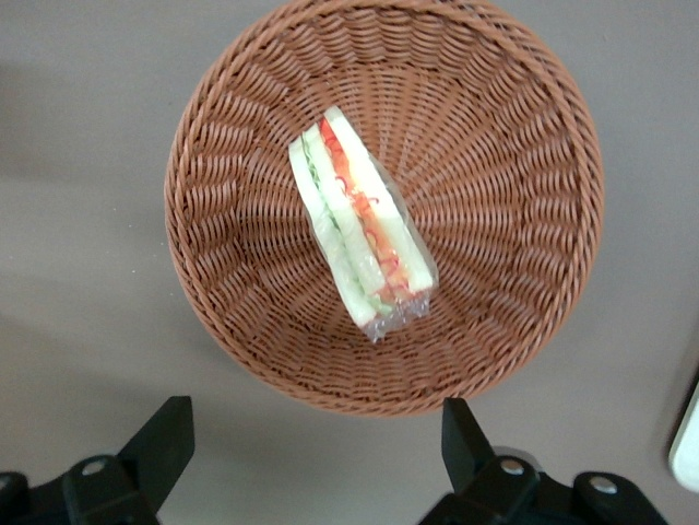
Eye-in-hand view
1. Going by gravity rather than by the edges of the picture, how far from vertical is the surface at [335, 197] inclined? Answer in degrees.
roughly 44 degrees
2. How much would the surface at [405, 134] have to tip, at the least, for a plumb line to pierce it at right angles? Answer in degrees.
roughly 7 degrees
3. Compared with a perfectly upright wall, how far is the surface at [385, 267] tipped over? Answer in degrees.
roughly 54 degrees
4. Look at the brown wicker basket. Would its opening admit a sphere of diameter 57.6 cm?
no
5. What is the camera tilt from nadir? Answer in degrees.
roughly 15 degrees
